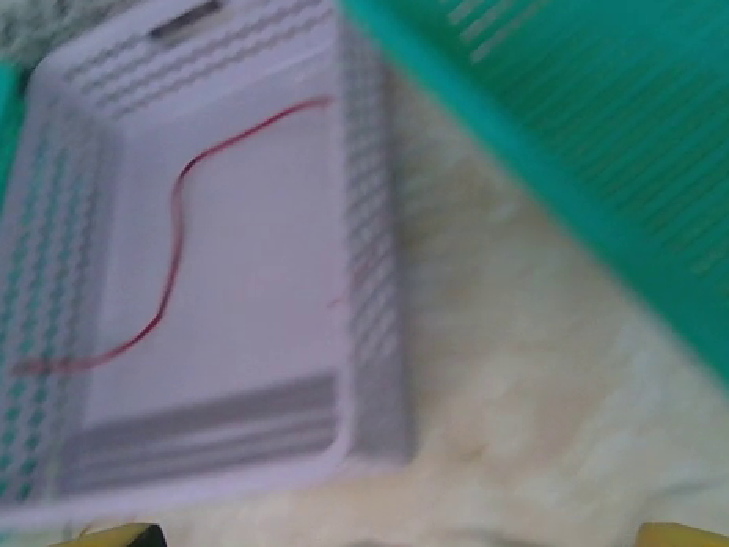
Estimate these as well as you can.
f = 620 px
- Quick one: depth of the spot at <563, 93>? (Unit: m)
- 0.35 m
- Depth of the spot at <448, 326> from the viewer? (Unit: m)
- 0.32 m
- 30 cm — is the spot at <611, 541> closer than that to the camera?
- Yep
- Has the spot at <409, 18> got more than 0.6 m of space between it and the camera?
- Nope
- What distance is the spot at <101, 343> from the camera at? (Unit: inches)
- 17 in
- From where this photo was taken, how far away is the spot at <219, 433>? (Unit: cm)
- 36 cm
